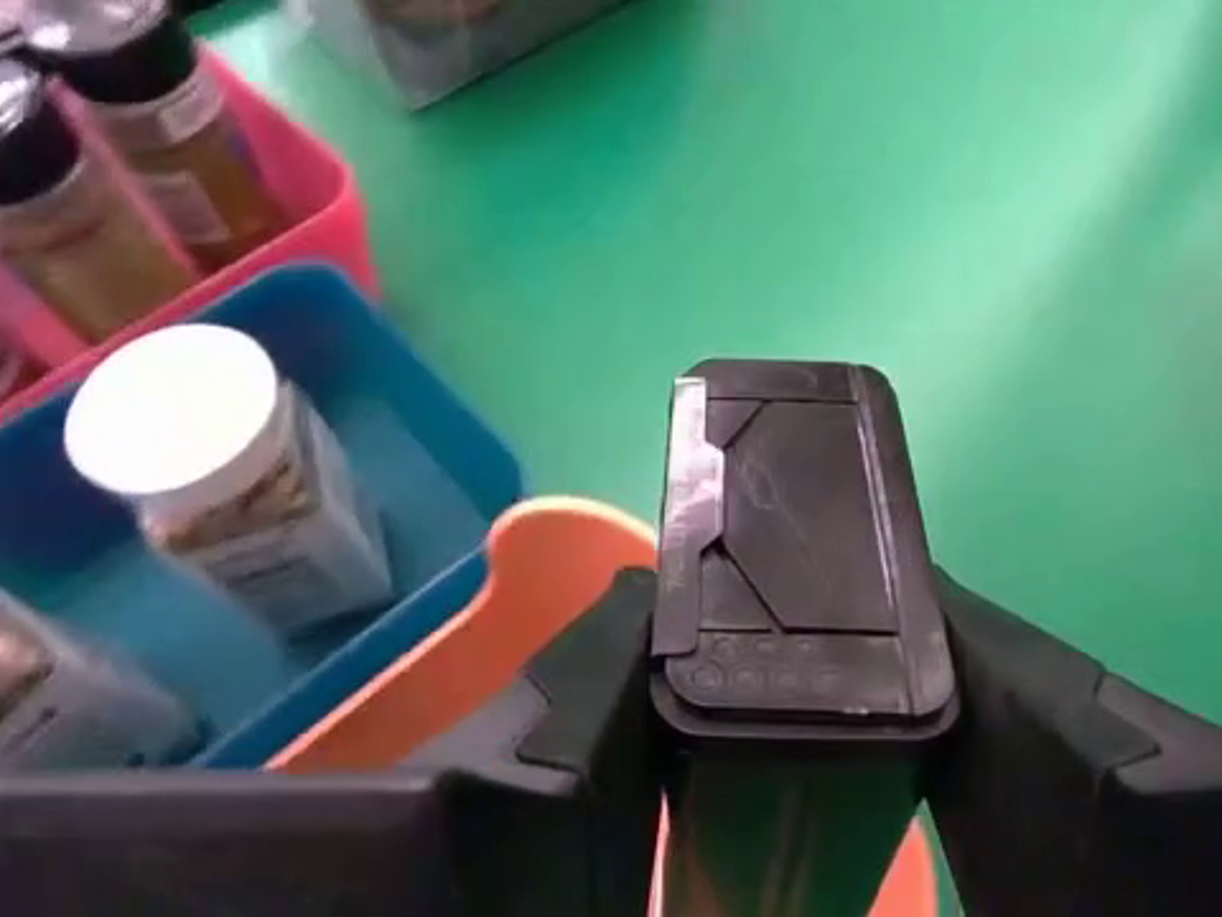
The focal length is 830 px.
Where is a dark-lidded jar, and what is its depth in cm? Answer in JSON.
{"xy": [115, 47], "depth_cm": 25.8}
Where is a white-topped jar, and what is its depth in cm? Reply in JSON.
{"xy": [199, 436], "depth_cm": 18.9}
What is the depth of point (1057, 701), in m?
0.068
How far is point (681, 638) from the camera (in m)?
0.081
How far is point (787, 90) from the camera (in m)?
0.415
